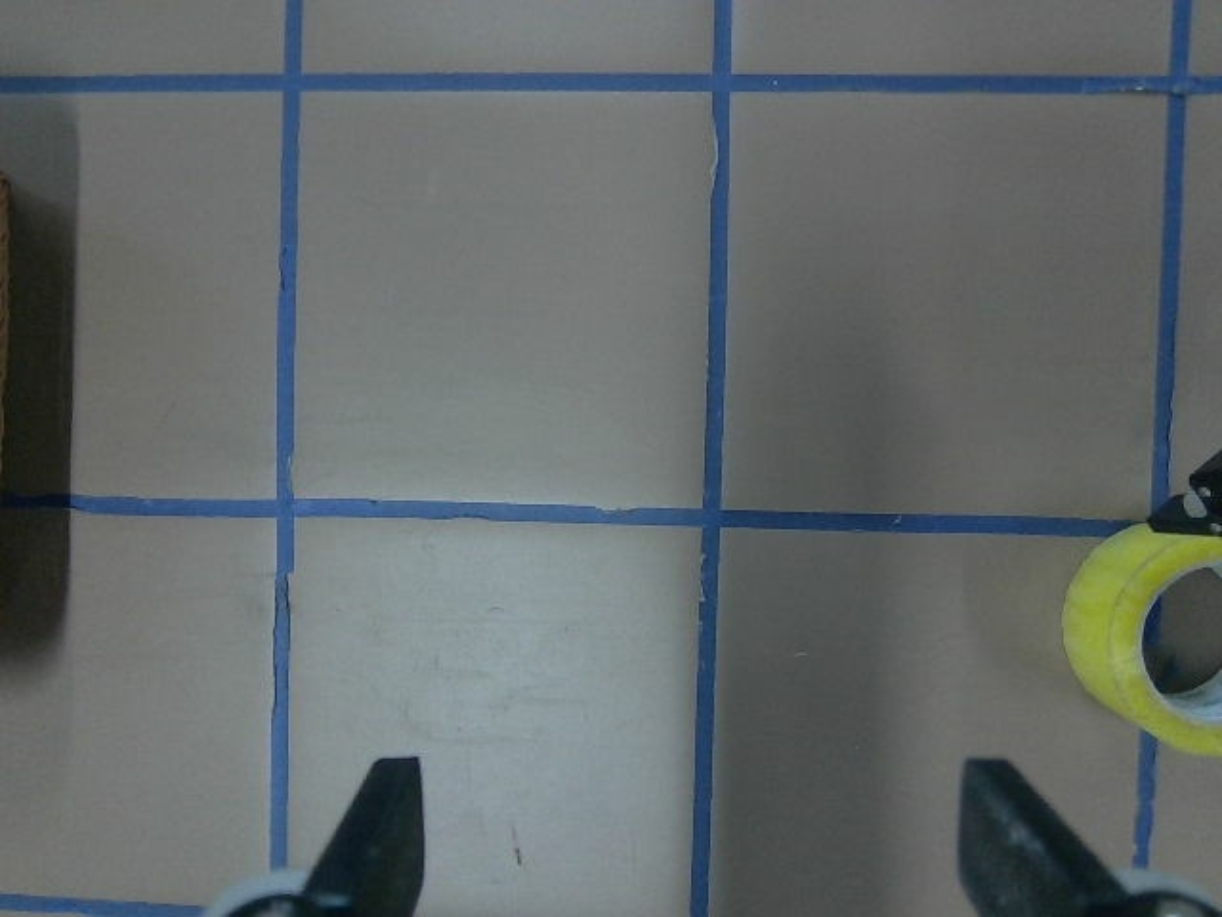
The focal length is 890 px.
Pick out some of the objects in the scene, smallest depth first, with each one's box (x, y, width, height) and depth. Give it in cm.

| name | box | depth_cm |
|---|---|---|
| black plastic object | [959, 760, 263, 157] | 12.0 |
| yellow tape roll | [1064, 523, 158, 234] | 45.0 |

